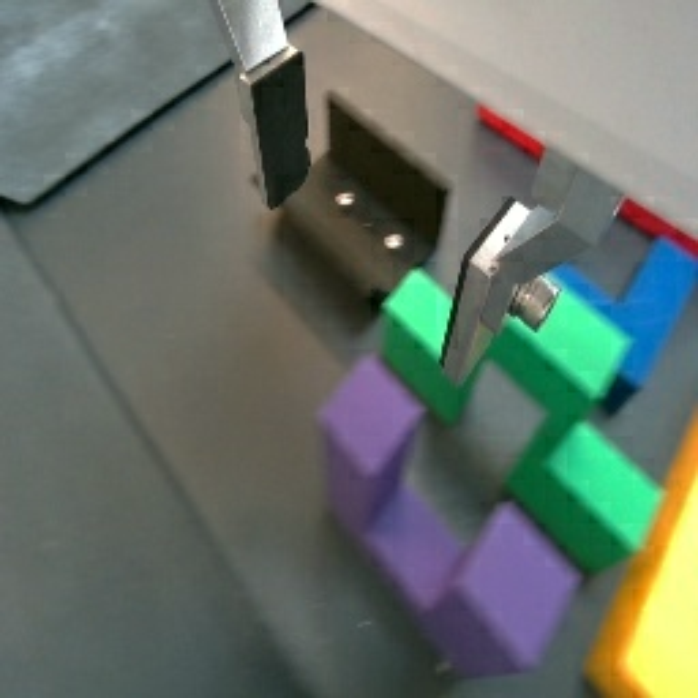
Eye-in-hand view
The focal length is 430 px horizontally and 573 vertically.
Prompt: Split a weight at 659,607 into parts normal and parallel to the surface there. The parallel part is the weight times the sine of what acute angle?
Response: 3°

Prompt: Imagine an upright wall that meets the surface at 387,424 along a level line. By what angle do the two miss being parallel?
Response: 90°

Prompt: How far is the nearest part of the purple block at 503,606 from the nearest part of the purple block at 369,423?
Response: 3.6 cm

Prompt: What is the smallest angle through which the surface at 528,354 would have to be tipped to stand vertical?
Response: 0°

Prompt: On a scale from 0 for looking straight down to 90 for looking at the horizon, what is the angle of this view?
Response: 31°

